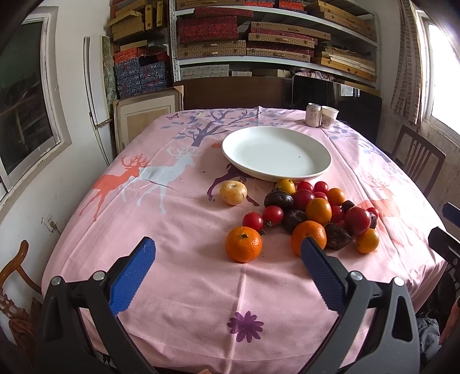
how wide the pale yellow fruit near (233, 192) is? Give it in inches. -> 1.8 in
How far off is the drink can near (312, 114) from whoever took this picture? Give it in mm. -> 594 mm
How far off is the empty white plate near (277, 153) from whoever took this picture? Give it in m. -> 0.418 m
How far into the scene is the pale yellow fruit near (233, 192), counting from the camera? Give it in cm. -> 27.6 cm
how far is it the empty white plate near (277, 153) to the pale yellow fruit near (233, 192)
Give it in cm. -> 20.4 cm
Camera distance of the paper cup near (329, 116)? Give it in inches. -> 22.5 in
